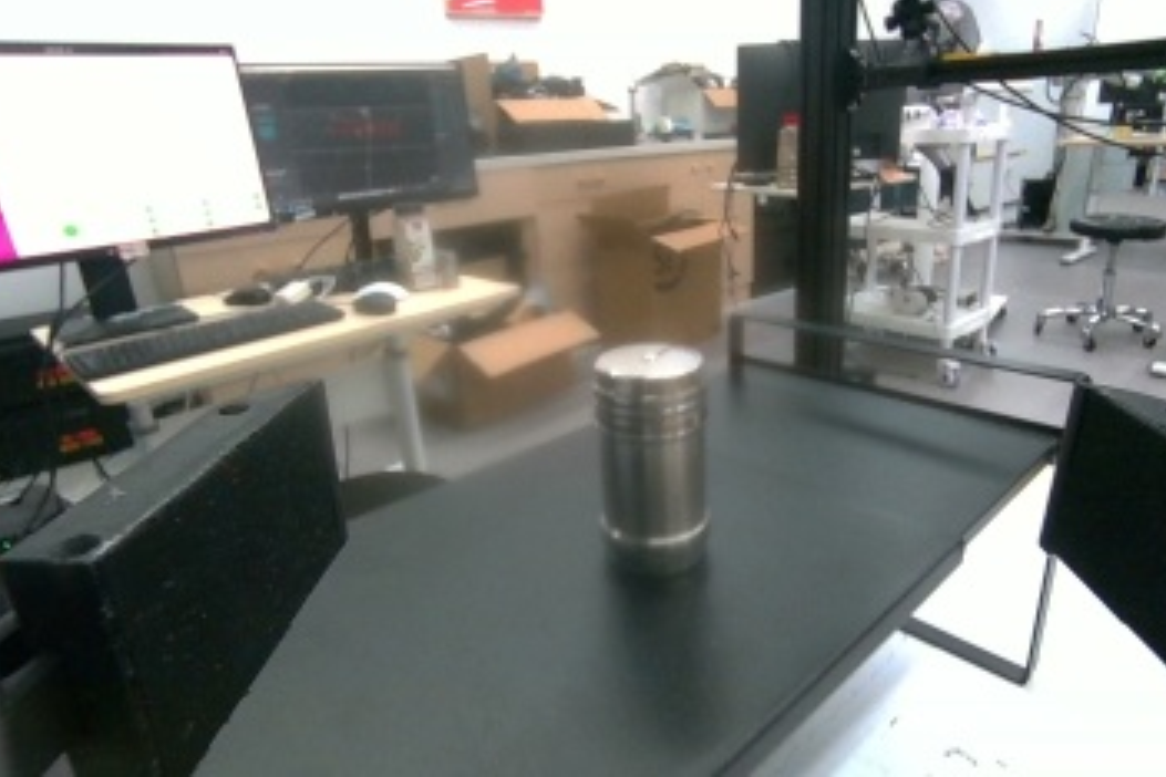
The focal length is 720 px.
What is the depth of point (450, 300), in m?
1.456
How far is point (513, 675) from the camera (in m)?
0.223
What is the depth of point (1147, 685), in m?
0.395
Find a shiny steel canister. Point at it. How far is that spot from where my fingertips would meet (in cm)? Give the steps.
Where the fingertips would meet: at (680, 427), depth ~ 11.4 cm
Shiny steel canister: at (649, 390), depth ~ 24.5 cm
Ahead = object depth - fingertip depth = 24.5 - 11.4 = 13.1 cm
Right of the fingertips ~ 0.1 cm
Down from the fingertips ~ -0.4 cm
Total distance = sqrt(ahead**2 + right**2 + down**2) = sqrt(13.1**2 + 0.1**2 + (-0.4)**2) = 13.1 cm
